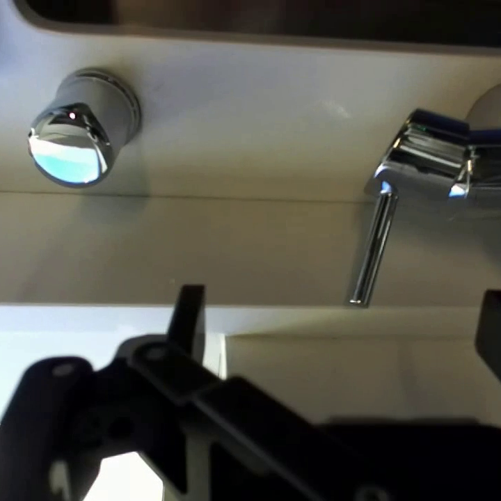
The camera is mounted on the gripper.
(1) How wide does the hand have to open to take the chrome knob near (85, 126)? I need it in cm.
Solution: Approx. 3.8 centimeters.
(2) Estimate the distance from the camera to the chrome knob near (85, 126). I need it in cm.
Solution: Approx. 24.2 centimeters.
